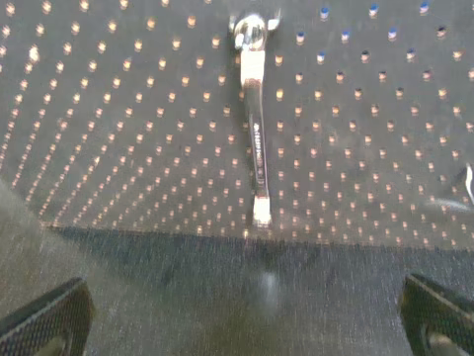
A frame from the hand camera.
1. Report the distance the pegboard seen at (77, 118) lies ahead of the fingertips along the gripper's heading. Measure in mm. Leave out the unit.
173
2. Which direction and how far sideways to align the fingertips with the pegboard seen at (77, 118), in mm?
left 141
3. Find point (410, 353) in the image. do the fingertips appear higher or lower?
higher
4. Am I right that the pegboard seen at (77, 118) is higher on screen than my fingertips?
yes
